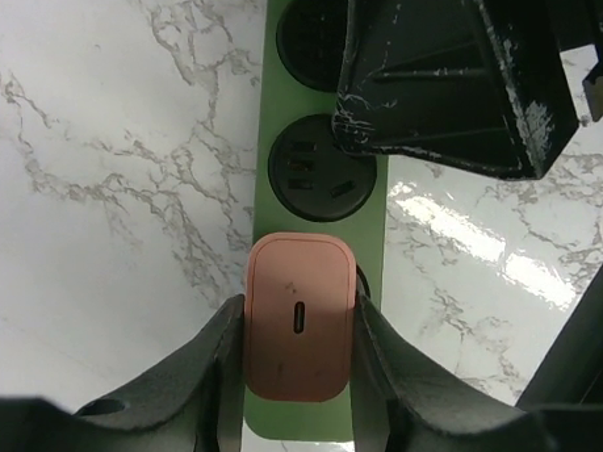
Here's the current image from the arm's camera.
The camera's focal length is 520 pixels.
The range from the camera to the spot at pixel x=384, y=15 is 12.4 cm.
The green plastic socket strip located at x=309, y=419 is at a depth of 17.1 cm.
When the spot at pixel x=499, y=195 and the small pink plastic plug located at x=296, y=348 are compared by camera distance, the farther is the spot at pixel x=499, y=195.
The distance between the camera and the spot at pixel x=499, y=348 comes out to 21.9 cm.
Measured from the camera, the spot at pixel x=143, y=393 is 8.0 cm away.
